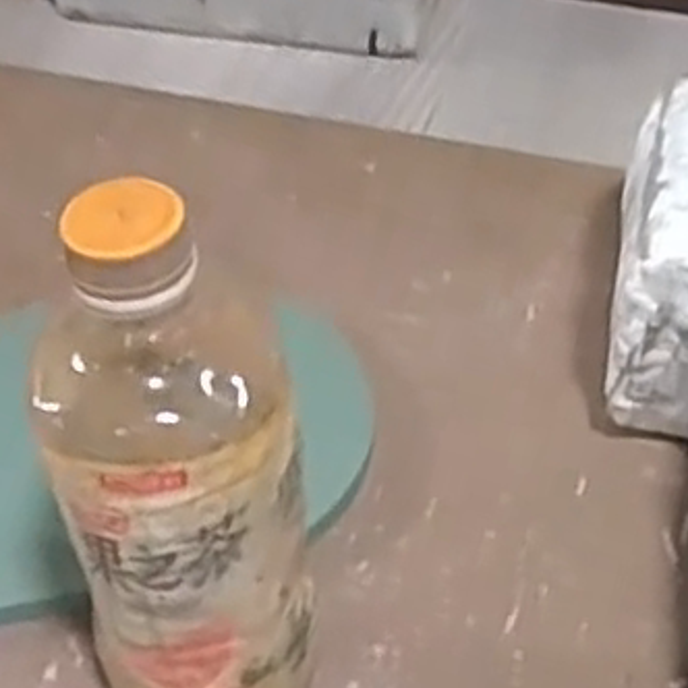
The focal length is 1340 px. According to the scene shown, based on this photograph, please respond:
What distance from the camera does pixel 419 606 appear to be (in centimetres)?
47.4

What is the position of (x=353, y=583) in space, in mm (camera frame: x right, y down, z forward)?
(3, 86, 480)

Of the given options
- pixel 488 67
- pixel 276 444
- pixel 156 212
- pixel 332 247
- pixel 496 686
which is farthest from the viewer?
pixel 488 67

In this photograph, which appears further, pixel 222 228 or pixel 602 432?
pixel 222 228

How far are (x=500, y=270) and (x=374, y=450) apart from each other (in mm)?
119

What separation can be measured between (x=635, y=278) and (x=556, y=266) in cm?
12.9

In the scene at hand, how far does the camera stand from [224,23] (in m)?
0.709

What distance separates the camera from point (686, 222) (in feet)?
1.494

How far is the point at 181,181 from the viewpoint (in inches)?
25.05

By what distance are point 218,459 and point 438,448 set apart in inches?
8.07

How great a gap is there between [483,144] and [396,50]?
7.9 centimetres

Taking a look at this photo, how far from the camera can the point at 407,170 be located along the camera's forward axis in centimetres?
64.7

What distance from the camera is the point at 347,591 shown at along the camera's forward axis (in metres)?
0.478

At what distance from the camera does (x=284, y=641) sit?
0.399 m

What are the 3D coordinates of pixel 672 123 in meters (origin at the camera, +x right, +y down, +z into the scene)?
(0.121, -0.081, 0.500)

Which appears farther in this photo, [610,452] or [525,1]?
[525,1]

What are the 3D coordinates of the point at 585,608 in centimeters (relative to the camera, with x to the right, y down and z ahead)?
(8.5, 9.3, 47.1)

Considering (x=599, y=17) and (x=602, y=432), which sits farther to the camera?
(x=599, y=17)

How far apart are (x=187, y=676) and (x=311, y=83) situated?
1.272 ft

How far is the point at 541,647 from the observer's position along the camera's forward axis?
18.15 inches

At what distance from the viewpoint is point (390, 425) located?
0.525 metres

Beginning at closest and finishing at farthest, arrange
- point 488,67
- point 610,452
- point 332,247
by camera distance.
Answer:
1. point 610,452
2. point 332,247
3. point 488,67

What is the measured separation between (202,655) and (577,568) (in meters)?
0.160
